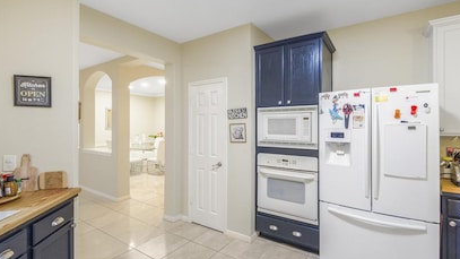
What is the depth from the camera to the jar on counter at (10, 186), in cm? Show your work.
Edge pixels: (10, 174), (10, 196)
Physical size across the line of sight ~ 15.8 cm
Size in pixels = 196 - 174 = 22 px
Focal length ~ 230 px
Distance from the camera = focal length * physical size / size in pixels = 230 * 15.8 / 22 = 165.2 cm
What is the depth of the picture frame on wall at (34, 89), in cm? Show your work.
Edge pixels: (13, 91), (51, 91)
Physical size across the line of sight ~ 29.3 cm
Size in pixels = 51 - 13 = 38 px
Distance from the camera = focal length * physical size / size in pixels = 230 * 29.3 / 38 = 177.3 cm
